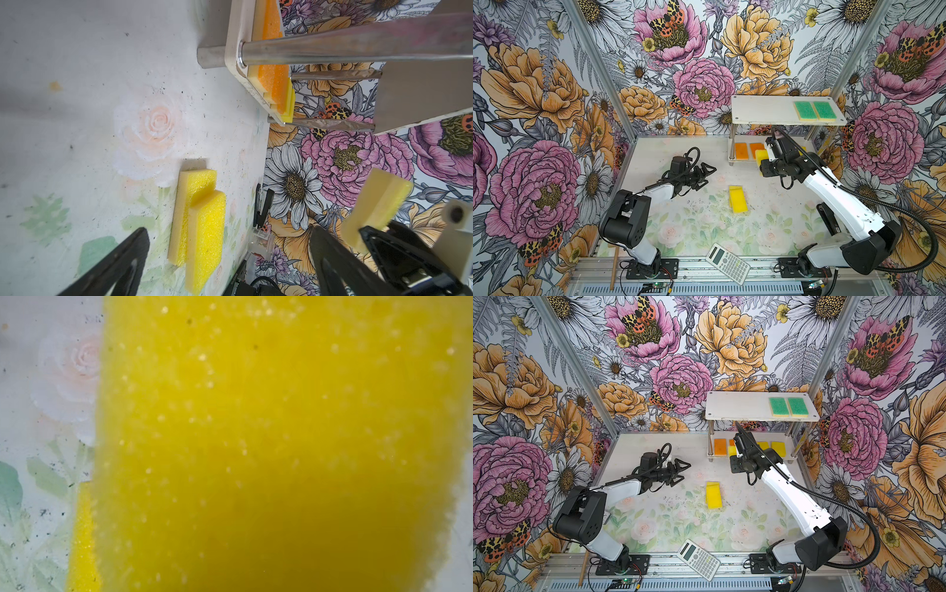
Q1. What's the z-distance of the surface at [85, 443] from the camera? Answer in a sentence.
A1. It's 14 inches away.

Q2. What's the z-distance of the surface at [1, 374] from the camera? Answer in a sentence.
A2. It's 14 inches away.

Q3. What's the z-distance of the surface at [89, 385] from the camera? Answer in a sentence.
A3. It's 14 inches away.

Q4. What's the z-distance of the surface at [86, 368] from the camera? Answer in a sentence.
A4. It's 14 inches away.

